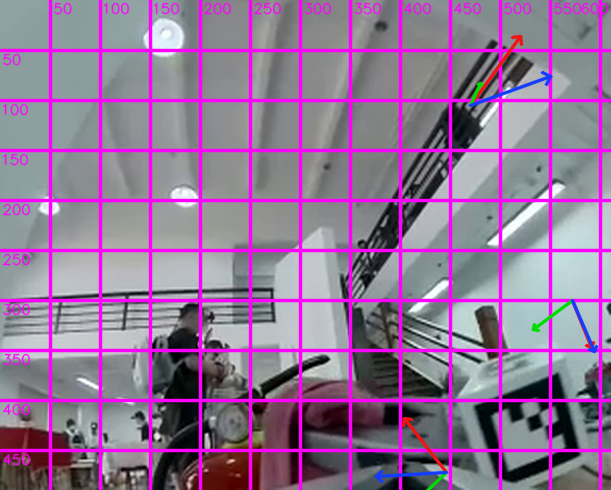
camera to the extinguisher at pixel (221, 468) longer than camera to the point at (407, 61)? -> nope
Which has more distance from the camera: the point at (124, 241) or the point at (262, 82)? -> the point at (124, 241)
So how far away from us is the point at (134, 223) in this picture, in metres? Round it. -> 6.8 m
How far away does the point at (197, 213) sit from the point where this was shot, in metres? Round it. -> 7.2 m
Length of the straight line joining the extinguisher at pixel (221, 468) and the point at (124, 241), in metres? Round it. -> 7.4 m
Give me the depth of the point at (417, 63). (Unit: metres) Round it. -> 5.1 m
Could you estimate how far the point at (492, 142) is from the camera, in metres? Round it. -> 2.4 m
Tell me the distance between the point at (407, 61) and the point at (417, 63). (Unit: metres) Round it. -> 0.2 m
